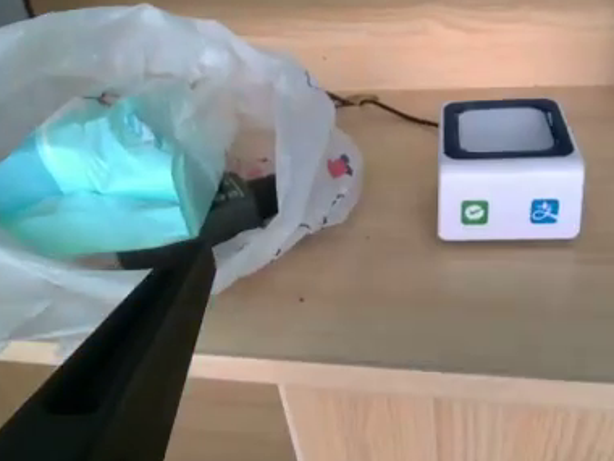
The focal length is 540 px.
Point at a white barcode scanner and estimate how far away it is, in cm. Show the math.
Location: (509, 154)
Opposite edges: (440, 169), (584, 169)
Apparent size = 584 - 440 = 144 px
Physical size ≈ 9.1 cm
Distance from the camera = focal length × physical size / apparent size = 540 × 9.1 / 144 = 34.1 cm
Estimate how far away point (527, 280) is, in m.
0.35
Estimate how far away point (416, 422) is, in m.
0.30
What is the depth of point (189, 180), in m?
0.30
